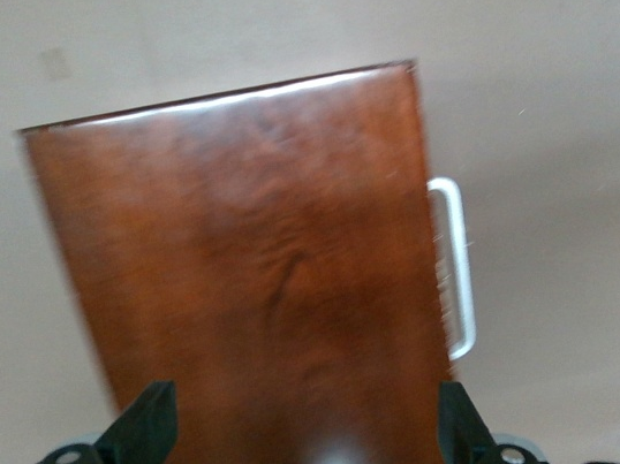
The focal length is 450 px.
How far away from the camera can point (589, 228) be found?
53.9cm

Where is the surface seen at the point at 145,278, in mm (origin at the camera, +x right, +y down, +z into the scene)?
(-112, 32, 311)

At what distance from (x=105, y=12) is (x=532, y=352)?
647 mm

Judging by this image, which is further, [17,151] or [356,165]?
[17,151]

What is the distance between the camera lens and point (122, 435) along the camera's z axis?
0.122 meters

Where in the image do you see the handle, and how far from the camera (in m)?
(458, 273), 0.543 m

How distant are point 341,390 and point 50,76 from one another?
430 mm

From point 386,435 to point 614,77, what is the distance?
0.472 metres

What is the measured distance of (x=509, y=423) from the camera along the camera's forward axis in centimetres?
60.2

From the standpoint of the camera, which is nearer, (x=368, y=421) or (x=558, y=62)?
(x=368, y=421)

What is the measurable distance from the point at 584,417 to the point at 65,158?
700 mm

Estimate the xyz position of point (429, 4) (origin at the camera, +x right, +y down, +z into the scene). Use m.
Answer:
(0.129, -0.246, 0.471)

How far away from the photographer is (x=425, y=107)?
0.496m

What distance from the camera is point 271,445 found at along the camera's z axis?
13.69 inches

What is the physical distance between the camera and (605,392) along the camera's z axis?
0.597 metres

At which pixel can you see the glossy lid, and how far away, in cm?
(252, 296), 31.8 cm

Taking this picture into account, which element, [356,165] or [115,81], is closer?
[356,165]

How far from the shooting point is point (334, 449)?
0.352 m

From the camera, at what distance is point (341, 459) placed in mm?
355
